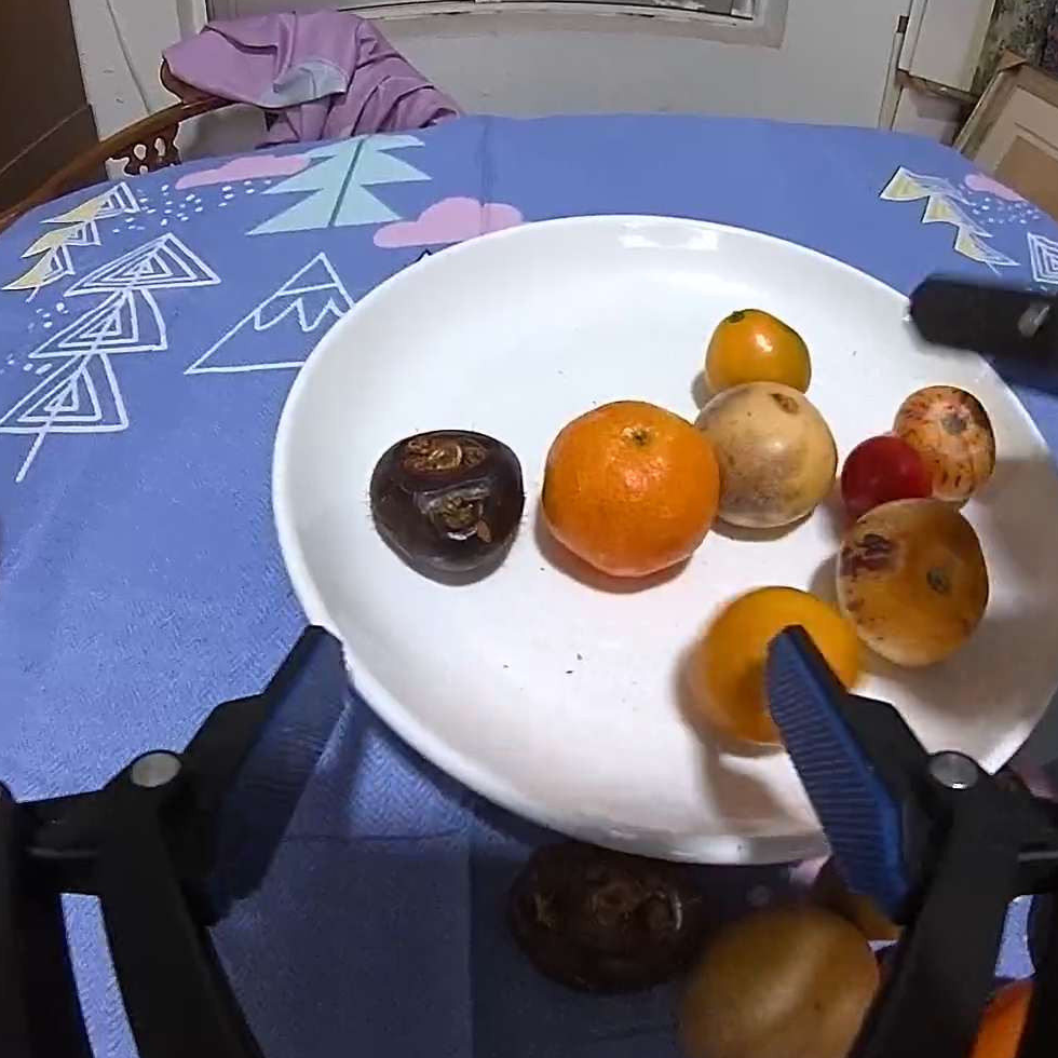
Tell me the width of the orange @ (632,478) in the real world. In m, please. 0.045 m
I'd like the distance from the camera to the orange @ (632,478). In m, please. 0.162 m
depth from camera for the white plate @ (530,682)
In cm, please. 16.0 cm
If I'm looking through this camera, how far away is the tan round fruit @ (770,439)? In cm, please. 17.8 cm
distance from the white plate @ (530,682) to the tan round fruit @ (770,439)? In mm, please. 92 mm
